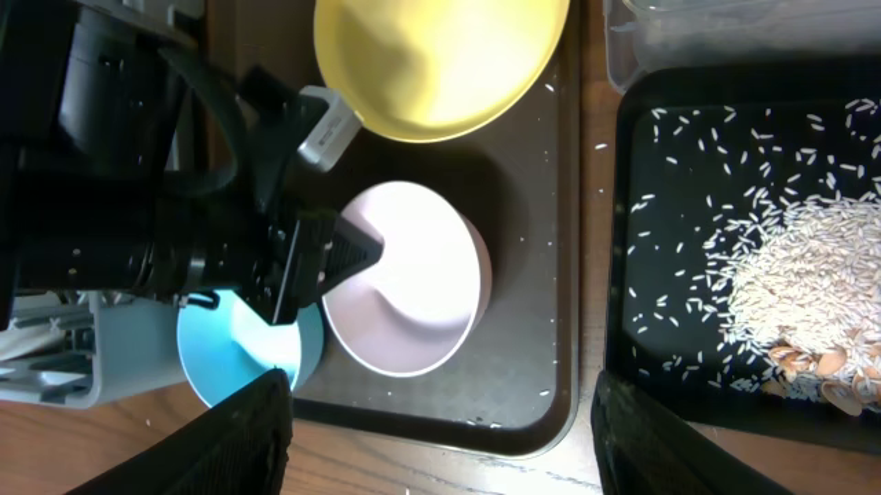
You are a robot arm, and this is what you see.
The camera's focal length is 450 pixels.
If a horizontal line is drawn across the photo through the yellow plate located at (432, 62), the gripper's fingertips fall below it.
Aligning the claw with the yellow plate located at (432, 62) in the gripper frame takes 0.4 centimetres left and 5.8 centimetres up.
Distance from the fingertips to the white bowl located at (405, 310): 22.9 centimetres.
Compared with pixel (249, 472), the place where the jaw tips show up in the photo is higher.
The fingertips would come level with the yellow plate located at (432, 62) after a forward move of 27.2 centimetres.
